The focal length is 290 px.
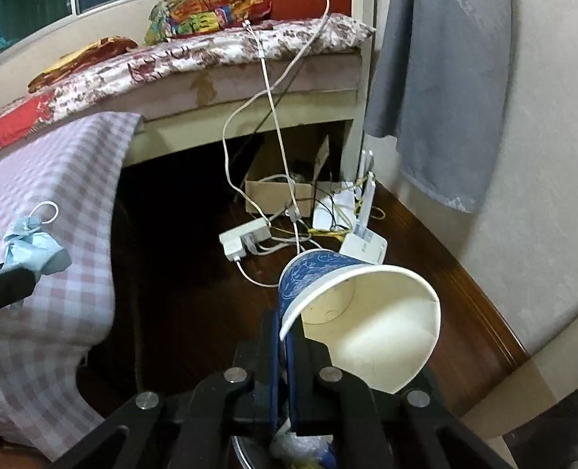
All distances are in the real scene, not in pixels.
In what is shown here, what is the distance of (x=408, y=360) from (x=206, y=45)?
663mm

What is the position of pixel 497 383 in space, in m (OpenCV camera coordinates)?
(0.486, 0.333, 0.452)

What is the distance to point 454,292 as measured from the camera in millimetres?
626

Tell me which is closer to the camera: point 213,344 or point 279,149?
point 213,344

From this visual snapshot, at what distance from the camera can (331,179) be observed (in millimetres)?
982

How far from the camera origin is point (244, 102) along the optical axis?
0.634 m

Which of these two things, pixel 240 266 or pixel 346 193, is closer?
pixel 240 266

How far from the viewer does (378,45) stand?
0.639 m

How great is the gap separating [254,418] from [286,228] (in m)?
0.756

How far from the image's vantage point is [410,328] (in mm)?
128

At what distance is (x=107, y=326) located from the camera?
20.7 cm

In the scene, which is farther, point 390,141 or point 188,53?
point 390,141

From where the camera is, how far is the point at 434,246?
2.262 feet

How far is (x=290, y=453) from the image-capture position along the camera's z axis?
0.327 metres

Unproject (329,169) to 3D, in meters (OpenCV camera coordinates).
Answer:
(0.143, -0.227, 0.973)

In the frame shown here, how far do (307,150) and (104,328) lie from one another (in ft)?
2.948

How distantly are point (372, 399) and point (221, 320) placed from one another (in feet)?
1.956

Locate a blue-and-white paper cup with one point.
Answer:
(348, 310)
